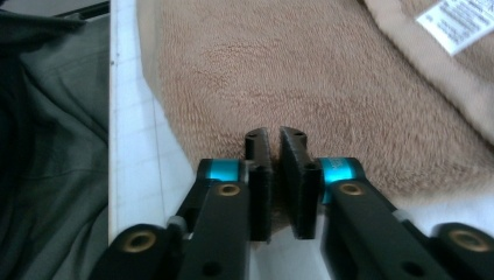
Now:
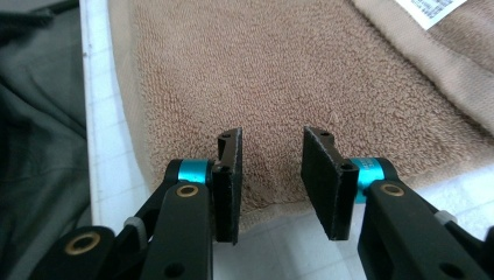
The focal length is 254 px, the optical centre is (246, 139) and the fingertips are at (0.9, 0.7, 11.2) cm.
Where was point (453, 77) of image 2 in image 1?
[480, 105]
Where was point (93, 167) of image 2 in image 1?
[113, 172]
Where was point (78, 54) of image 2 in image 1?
[105, 60]
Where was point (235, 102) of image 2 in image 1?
[253, 113]
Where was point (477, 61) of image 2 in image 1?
out of view
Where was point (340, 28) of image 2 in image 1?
[362, 50]
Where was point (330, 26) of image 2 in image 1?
[352, 47]
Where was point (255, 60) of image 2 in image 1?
[275, 75]
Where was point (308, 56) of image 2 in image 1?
[328, 76]
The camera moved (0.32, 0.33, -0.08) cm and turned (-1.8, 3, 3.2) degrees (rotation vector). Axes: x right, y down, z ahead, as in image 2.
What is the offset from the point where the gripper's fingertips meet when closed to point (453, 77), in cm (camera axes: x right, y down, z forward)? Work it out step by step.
Same point in image 1: (480, 105)
Lens distortion: small
Corrected for the turn = (480, 105) rotated by (1.8, -3, -3.2) degrees = (455, 86)
Shift in y = 86 - 77 = 9 px, too small to triangulate
Estimated depth ≈ 11.9 cm
Right of the camera = (x - centre x) × depth / focal length = (453 - 246) × 11.9 / 254 = 9.7 cm
Down from the camera = (y - centre y) × depth / focal length = (77 - 139) × 11.9 / 254 = -2.9 cm
Offset = (right, down, depth) - fingertips = (9.7, -2.9, 11.9) - (0.9, 0.7, 11.2) = (8.8, -3.6, 0.7) cm
Would closing now pinch that exact spot? no
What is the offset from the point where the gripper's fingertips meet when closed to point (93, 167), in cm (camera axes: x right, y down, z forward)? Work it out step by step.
Same point in image 1: (113, 172)
Lens distortion: small
Corrected for the turn = (113, 172) rotated by (1.8, -3, -3.2) degrees = (98, 173)
Shift in y = 173 - 167 = 6 px, too small to triangulate
Estimated depth ≈ 12.8 cm
Right of the camera = (x - centre x) × depth / focal length = (93 - 246) × 12.8 / 254 = -7.7 cm
Down from the camera = (y - centre y) × depth / focal length = (167 - 139) × 12.8 / 254 = 1.4 cm
Offset = (right, down, depth) - fingertips = (-7.7, 1.4, 12.8) - (0.9, 0.7, 11.2) = (-8.6, 0.7, 1.6) cm
Would closing now pinch that exact spot? no
